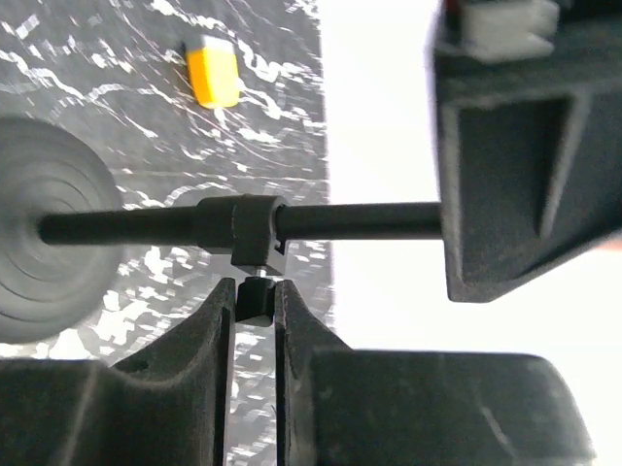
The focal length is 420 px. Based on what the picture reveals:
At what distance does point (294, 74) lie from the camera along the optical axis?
1.729 feet

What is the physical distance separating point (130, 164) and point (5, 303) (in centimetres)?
12.1

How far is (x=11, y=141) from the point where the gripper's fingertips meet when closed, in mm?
139

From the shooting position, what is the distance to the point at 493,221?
0.363ft

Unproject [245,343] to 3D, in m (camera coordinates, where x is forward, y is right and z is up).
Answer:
(0.405, -0.064, -0.107)

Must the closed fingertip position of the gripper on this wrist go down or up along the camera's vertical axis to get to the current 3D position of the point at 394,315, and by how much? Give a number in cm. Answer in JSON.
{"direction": "down", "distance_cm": 10.6}

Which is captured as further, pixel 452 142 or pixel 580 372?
pixel 580 372

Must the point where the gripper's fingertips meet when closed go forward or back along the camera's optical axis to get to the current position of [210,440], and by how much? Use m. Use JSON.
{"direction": "back", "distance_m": 0.073}

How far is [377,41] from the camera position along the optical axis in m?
0.620

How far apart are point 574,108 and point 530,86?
11 mm

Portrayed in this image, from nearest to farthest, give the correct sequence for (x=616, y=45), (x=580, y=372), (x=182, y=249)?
(x=616, y=45)
(x=182, y=249)
(x=580, y=372)

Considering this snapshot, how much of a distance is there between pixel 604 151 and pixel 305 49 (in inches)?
20.69

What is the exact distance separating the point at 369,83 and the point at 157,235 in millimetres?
540

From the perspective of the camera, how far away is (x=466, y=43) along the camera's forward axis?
64mm

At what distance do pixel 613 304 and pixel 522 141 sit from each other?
58.5 centimetres

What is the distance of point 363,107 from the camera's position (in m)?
0.636

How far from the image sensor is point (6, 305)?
7.08 inches

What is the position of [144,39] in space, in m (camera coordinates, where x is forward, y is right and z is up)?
(0.285, -0.116, 0.135)

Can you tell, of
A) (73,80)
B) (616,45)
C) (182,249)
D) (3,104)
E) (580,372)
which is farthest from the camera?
(580,372)

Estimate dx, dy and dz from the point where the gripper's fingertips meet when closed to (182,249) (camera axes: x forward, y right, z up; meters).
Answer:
(0.170, -0.080, 0.006)

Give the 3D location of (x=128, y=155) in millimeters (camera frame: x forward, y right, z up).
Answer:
(270, -121, 51)

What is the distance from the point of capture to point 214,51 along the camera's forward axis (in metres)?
0.328

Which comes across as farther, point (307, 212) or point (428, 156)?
point (428, 156)

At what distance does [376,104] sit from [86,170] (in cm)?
48.9

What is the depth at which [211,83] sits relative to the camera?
0.328 metres

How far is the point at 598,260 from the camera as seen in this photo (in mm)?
559

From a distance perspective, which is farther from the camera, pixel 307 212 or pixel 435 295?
pixel 435 295
